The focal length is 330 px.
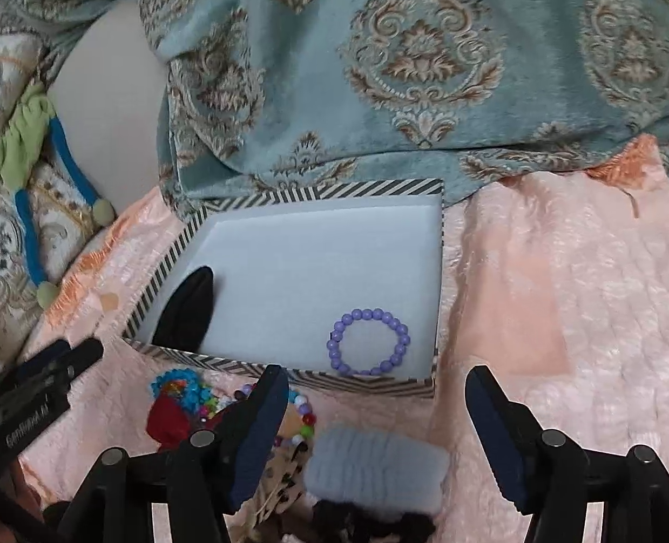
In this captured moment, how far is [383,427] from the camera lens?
8.42 inches

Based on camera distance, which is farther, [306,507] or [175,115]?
[175,115]

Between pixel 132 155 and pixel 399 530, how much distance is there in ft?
2.668

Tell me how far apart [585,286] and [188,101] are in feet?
1.855

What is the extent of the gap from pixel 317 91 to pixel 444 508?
47.9cm

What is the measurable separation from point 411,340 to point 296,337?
0.333ft

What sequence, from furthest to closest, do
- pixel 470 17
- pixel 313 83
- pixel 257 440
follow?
1. pixel 313 83
2. pixel 470 17
3. pixel 257 440

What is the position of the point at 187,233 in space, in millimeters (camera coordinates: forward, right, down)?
(423, -202, -52)

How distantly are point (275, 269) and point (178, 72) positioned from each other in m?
0.359

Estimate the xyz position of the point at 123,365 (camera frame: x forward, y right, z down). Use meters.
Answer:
(0.330, -0.256, 0.107)

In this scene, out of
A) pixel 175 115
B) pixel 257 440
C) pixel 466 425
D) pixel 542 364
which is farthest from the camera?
pixel 175 115

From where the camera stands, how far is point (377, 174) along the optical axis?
41.4 cm

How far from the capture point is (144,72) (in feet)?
1.591

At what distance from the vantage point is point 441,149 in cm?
40.1

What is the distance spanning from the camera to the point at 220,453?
0.068 m

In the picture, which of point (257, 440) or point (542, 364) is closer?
point (257, 440)

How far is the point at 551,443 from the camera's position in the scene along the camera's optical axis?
2.34 inches

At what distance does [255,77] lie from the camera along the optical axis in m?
0.407

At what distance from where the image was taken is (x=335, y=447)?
0.180 metres

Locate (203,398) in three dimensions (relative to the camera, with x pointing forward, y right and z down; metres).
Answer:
(0.265, -0.119, 0.110)

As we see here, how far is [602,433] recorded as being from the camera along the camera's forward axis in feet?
0.495

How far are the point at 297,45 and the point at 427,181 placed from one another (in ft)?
0.901

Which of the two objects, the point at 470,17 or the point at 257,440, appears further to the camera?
the point at 470,17
